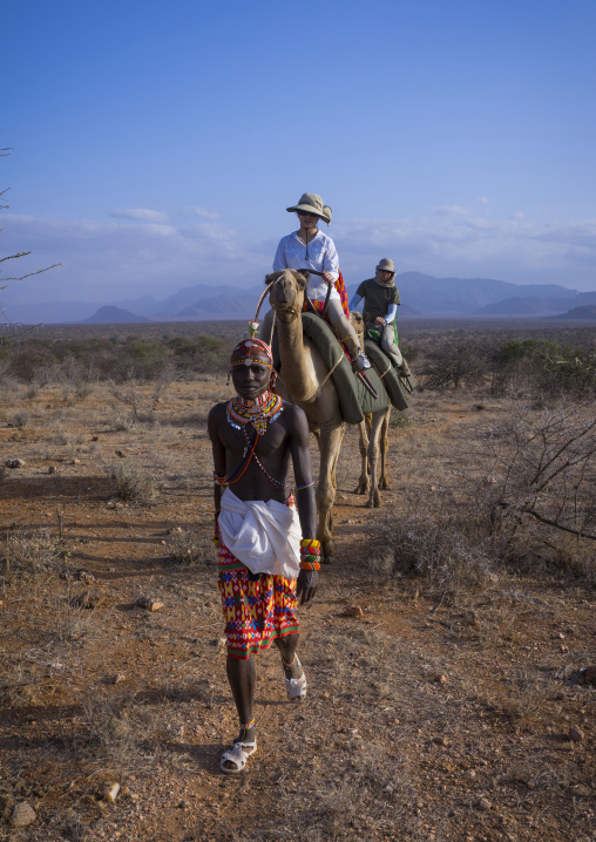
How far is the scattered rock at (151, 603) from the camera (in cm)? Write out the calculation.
Opposite edges: (136, 599), (161, 608)
True size ≈ 19.9 cm
Apparent size = √((161 - 136)² + (608 - 599)²) = 27 px
Focal length ≈ 650 px
Depth = focal length × true size / apparent size = 650 × 19.9 / 27 = 479.1 cm
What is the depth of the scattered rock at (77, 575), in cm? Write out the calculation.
Opposite edges: (59, 573), (95, 580)
True size ≈ 31.3 cm
Apparent size = √((95 - 59)² + (580 - 573)²) = 37 px
Depth = focal length × true size / apparent size = 650 × 31.3 / 37 = 549.9 cm
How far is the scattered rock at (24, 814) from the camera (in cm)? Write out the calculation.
Opposite edges: (23, 801), (23, 827)
True size ≈ 11.0 cm
Apparent size = 827 - 801 = 26 px
Depth = focal length × true size / apparent size = 650 × 11.0 / 26 = 275.0 cm
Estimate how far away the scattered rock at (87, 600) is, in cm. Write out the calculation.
Opposite edges: (73, 607), (103, 593)
True size ≈ 25.2 cm
Apparent size = √((103 - 73)² + (607 - 593)²) = 33 px
Depth = focal length × true size / apparent size = 650 × 25.2 / 33 = 496.4 cm
